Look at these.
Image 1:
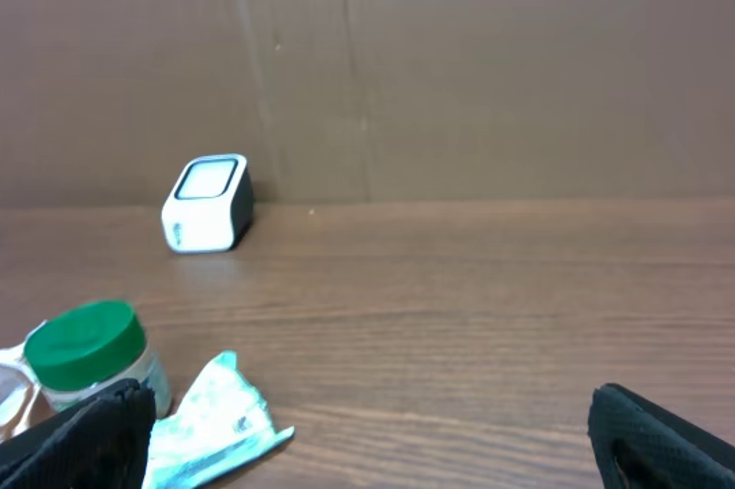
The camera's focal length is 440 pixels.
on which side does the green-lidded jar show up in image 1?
left
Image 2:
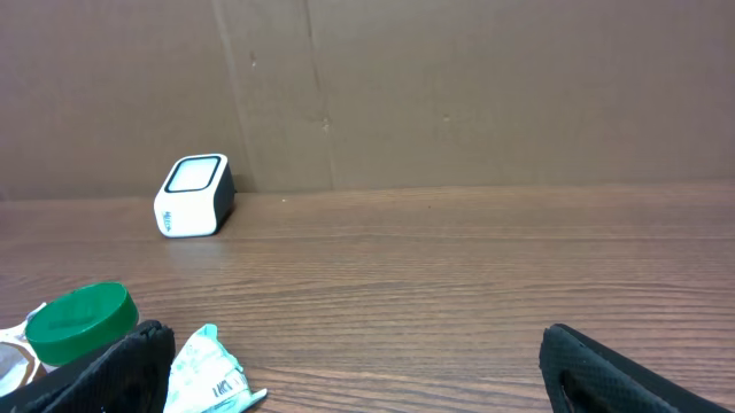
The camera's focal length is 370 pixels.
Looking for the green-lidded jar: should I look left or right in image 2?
left
